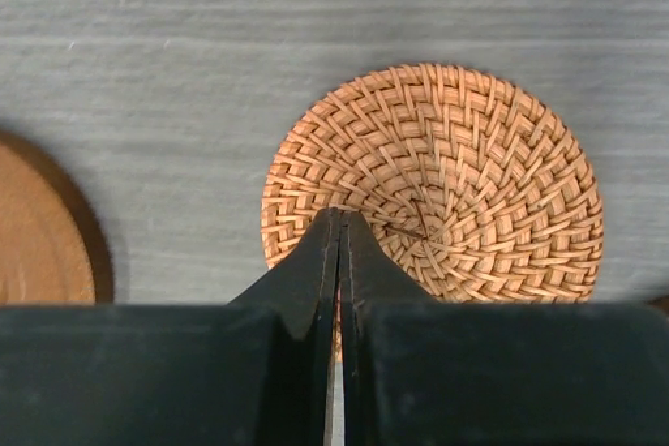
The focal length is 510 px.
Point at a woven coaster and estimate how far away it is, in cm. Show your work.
Position in the image: (471, 183)
Edge pixels: (279, 150), (602, 212)
Apparent size = sqrt((602 - 279)^2 + (212 - 150)^2) = 329 px
True size: about 9.3 cm
Depth = focal length * true size / apparent size = 510 * 9.3 / 329 = 14.4 cm
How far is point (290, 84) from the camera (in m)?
0.155
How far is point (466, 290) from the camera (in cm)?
14.9
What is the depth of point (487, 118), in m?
0.142
